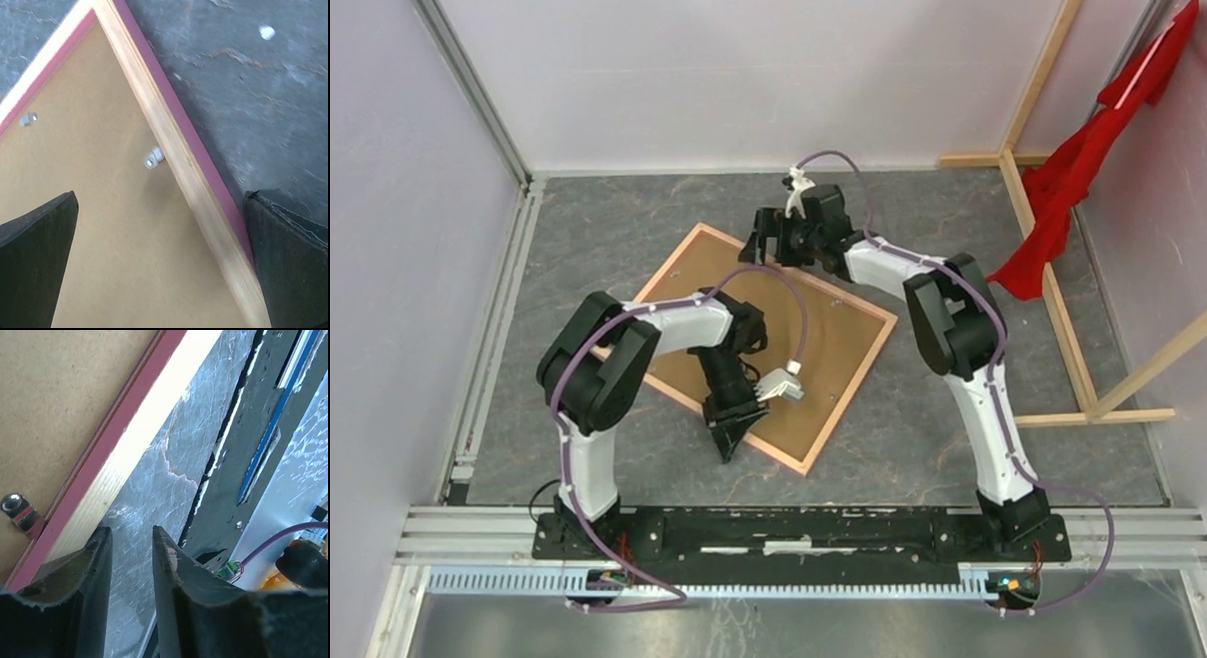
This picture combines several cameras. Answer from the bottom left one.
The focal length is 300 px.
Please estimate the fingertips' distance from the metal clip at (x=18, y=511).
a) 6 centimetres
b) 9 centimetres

a

